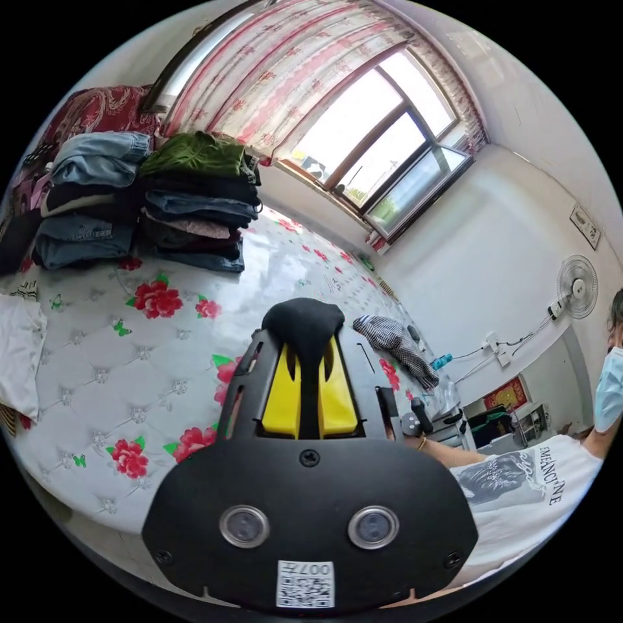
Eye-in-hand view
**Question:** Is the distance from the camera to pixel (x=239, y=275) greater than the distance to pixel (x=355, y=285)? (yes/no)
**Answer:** No.

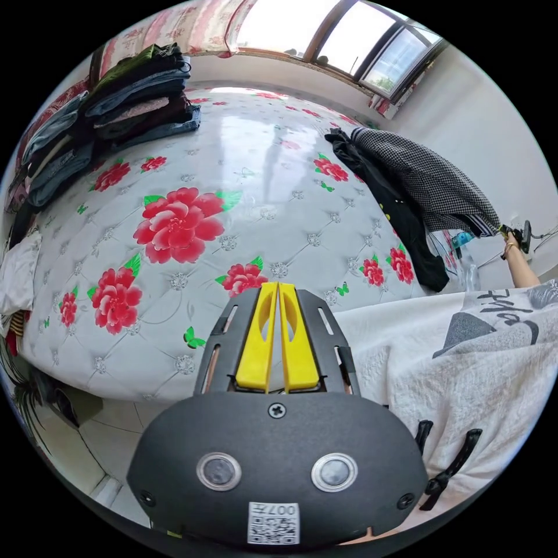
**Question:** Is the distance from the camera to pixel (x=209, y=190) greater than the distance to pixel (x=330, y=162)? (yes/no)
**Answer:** No.

